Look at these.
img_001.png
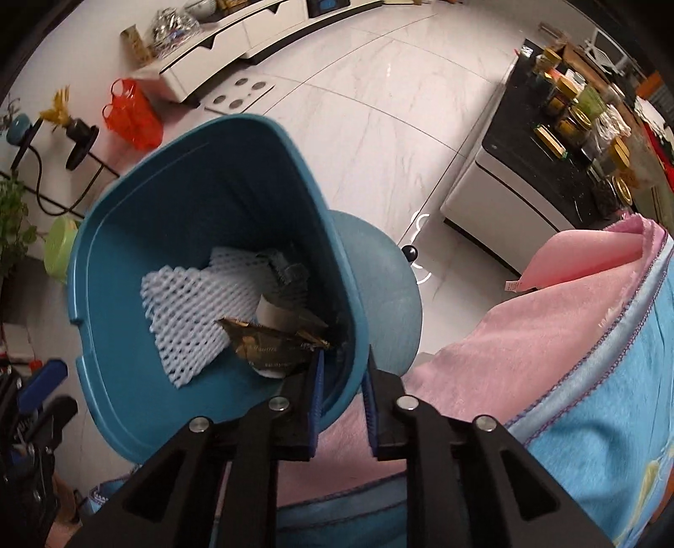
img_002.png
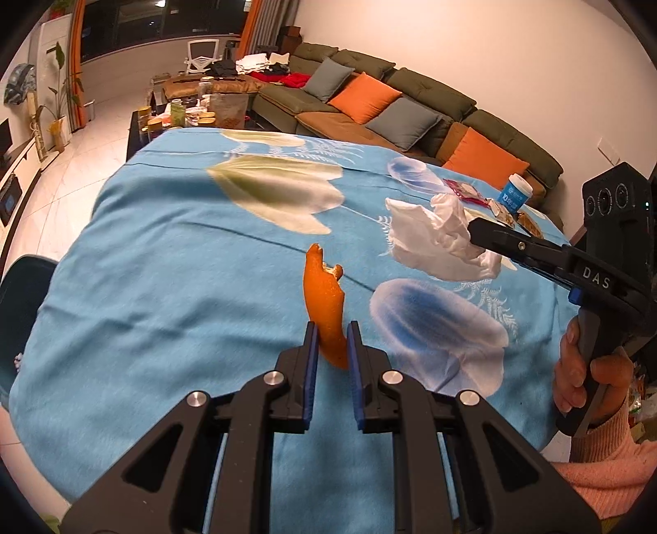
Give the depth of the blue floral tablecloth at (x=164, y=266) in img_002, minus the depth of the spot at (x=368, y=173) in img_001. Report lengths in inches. -27.6 in
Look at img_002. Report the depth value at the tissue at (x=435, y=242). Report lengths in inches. 5.9 in
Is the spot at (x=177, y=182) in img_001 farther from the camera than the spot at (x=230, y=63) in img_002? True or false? false
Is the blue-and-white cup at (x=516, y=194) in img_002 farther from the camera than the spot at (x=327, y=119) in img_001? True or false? false
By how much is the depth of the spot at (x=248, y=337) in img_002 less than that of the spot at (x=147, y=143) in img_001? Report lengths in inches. 28.6 in
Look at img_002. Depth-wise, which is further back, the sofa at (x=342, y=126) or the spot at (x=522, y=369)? the sofa at (x=342, y=126)
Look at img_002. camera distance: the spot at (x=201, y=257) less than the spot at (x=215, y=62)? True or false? true
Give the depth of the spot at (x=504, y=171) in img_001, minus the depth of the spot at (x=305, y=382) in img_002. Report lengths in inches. 13.5 in
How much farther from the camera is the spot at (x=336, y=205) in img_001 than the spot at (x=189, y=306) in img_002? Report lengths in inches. 27.4 in
